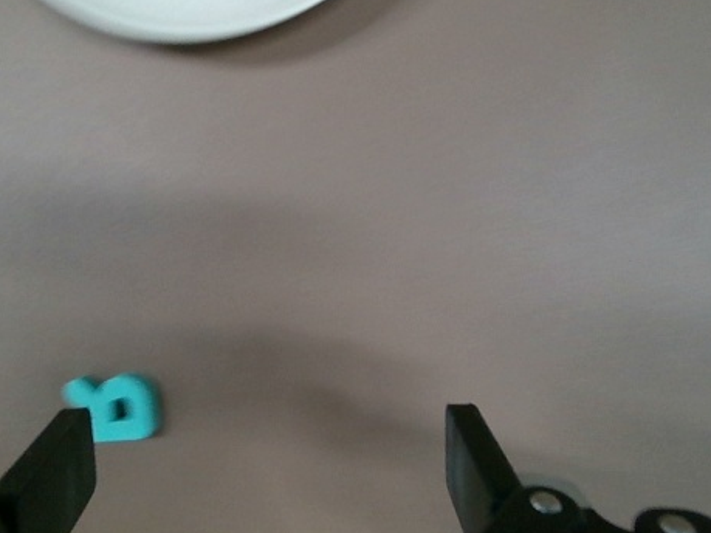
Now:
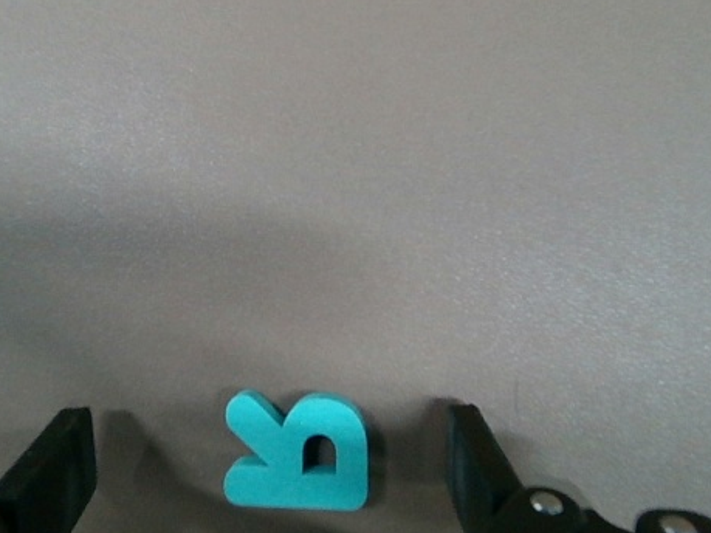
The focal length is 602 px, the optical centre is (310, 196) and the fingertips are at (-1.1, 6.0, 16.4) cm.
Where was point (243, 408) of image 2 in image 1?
[73, 388]
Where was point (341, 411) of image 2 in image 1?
[133, 382]
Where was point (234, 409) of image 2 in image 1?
[67, 389]
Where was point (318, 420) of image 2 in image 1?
[118, 389]
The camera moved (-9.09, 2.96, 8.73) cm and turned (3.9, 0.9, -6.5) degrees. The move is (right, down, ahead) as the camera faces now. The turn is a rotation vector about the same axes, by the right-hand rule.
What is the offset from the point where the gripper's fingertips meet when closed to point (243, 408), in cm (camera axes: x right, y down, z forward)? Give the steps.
Match in image 1: (73, 388)
Lens distortion: small
Corrected for the turn = (73, 388) rotated by (-3.9, -0.9, 6.5) degrees = (33, 406)
Shift in x = 33 - 243 = -210 px
Pixels from centre = 33 - 310 = -277 px
Depth = (focal length × move right - pixels from centre × move ahead) / shift = (602 × (-9.09) - (-277) × 8.73) / (-210) = (-5472.18 - (-2418.21)) / (-210) = -3053.97 / (-210) = 14.5 cm
Right of the camera = (x - centre x) × depth / focal length = (243 - 310) × 14.5 / 602 = -1.6 cm
Down from the camera = (y - centre y) × depth / focal length = (408 - 196) × 14.5 / 602 = 5.1 cm
Offset = (right, down, depth) - fingertips = (-1.6, 5.1, 14.5) - (-1.1, 6.0, 16.4) = (-0.5, -0.9, -1.9) cm
Would the fingertips close on that exact spot? maybe
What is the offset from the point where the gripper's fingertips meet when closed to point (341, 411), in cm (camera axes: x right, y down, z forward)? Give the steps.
Match in image 1: (133, 382)
Lens distortion: small
Corrected for the turn = (133, 382) rotated by (-3.9, -0.9, 6.5) degrees = (96, 406)
Shift in x = 96 - 341 = -245 px
Pixels from centre = 96 - 310 = -214 px
Depth = (focal length × move right - pixels from centre × move ahead) / shift = (602 × (-9.09) - (-214) × 8.73) / (-245) = (-5472.18 - (-1868.22)) / (-245) = -3603.96 / (-245) = 14.7 cm
Right of the camera = (x - centre x) × depth / focal length = (341 - 310) × 14.7 / 602 = 0.8 cm
Down from the camera = (y - centre y) × depth / focal length = (411 - 196) × 14.7 / 602 = 5.2 cm
Offset = (right, down, depth) - fingertips = (0.8, 5.2, 14.7) - (-1.1, 6.0, 16.4) = (1.9, -0.8, -1.7) cm
Would the fingertips close on that exact spot? yes
